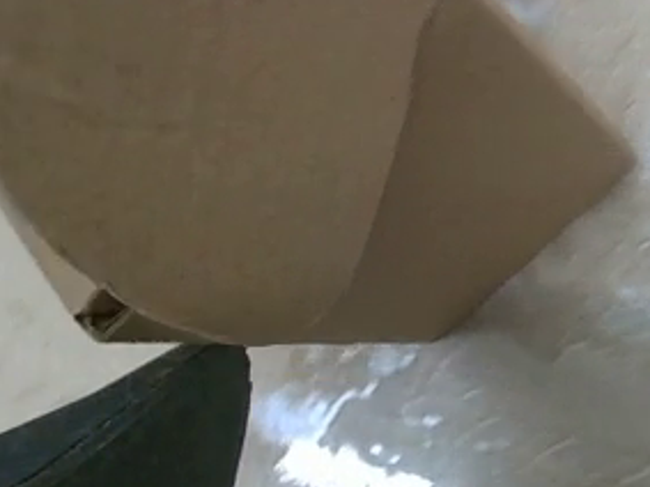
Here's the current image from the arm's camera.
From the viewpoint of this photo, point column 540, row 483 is 182 millimeters away.
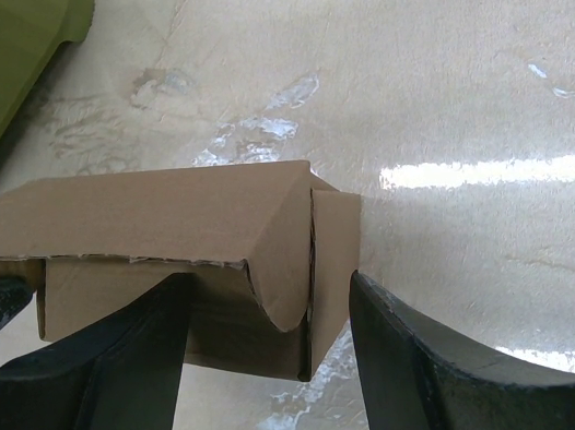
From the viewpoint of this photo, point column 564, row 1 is 203 millimeters away.
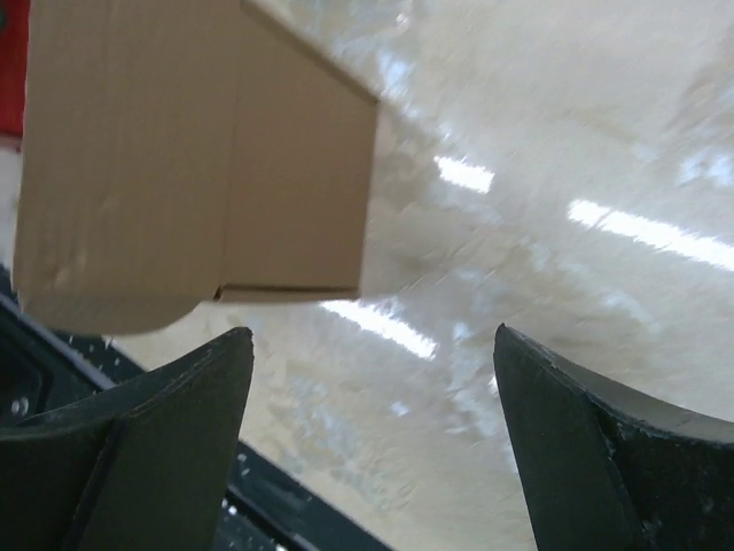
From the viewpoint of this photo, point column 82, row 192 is 123 millimeters away.
